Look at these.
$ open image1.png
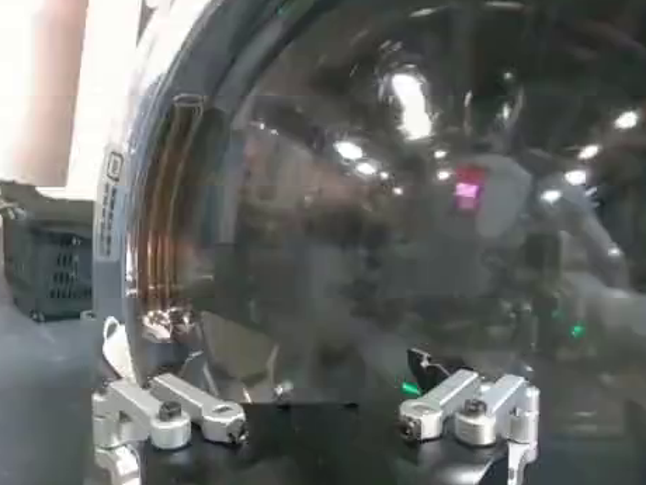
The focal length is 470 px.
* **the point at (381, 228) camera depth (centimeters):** 41.2
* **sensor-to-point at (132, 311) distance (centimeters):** 36.6
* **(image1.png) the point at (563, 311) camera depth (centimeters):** 35.7
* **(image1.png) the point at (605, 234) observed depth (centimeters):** 34.6
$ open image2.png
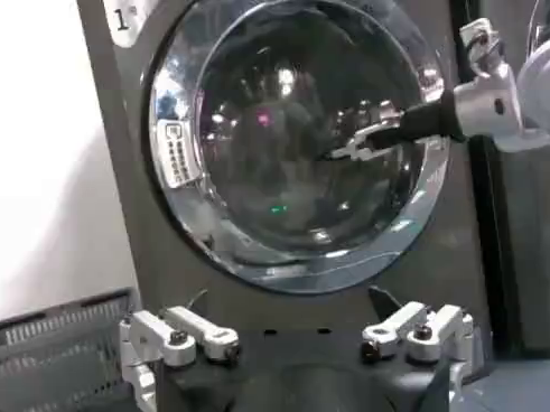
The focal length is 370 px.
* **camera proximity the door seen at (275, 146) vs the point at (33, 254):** door seen at (275, 146)
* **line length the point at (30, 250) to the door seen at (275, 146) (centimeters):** 122.4
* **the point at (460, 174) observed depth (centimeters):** 77.6
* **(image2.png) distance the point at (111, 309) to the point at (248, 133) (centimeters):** 78.6
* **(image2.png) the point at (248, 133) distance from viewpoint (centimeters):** 67.5
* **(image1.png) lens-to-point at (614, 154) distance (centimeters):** 34.4
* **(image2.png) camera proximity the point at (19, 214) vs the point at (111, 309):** point at (111, 309)
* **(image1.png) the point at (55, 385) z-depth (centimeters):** 115.9
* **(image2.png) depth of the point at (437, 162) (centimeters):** 68.3
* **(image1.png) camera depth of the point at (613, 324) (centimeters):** 34.5
